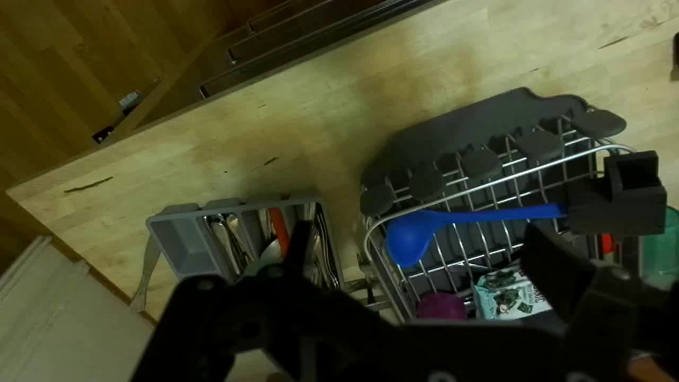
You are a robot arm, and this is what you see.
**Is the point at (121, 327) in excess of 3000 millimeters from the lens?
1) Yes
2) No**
2

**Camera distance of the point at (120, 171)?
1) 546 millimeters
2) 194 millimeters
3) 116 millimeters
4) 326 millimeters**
1

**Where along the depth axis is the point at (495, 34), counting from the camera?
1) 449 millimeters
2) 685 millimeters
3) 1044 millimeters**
1

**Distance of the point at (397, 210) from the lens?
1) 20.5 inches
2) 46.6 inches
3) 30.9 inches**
1

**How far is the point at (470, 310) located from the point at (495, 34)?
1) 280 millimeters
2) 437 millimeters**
2

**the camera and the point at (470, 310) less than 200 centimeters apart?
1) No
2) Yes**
2

